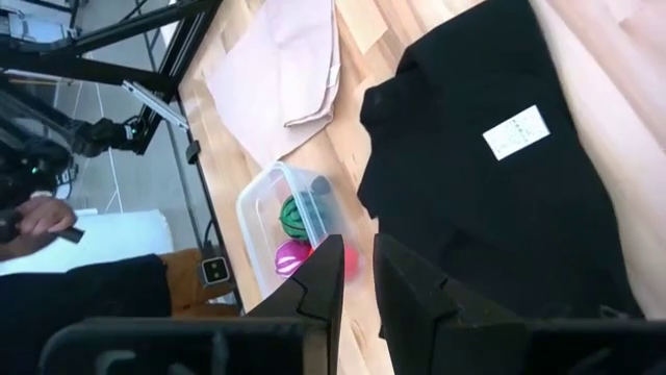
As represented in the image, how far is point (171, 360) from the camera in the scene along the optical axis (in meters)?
0.036

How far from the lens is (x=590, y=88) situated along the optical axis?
25.1cm

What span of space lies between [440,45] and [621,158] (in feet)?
0.538

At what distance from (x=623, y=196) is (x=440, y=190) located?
131 mm

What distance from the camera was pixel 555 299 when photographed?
27.4 cm

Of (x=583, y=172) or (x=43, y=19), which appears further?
(x=43, y=19)

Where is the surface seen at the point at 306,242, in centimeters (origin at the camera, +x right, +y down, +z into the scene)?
(-3.1, 6.3, 41.6)

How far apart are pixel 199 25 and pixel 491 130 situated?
1.914 feet

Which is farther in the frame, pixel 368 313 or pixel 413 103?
pixel 368 313

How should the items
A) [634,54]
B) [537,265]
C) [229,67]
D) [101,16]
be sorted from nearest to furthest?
[634,54] → [537,265] → [229,67] → [101,16]

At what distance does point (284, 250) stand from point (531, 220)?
26.4 cm

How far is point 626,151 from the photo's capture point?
24.0 centimetres

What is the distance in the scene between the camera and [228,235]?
0.626 meters

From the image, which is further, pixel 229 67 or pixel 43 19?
pixel 43 19

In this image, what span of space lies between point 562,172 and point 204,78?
0.620 meters

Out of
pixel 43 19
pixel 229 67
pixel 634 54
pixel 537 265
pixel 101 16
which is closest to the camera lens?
pixel 634 54

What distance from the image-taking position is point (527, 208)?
27.8 cm

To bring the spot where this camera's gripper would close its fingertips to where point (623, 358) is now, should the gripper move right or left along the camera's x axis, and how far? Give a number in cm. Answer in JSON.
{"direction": "right", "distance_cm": 2.2}

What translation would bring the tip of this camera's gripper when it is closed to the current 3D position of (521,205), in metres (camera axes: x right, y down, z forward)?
(0.147, -0.006, 0.170)

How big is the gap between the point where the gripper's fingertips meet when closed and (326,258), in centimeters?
2.7

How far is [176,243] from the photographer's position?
2.712 metres

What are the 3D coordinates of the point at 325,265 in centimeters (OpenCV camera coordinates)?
(-0.2, 1.8, 8.1)

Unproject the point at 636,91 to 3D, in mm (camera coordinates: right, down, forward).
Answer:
(214, -70, 235)

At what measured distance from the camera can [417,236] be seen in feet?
1.160

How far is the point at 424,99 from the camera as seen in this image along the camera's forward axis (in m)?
0.317

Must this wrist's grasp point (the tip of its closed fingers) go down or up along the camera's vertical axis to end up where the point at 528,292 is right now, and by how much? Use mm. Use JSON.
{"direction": "down", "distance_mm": 69}

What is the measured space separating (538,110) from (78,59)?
70.8 cm
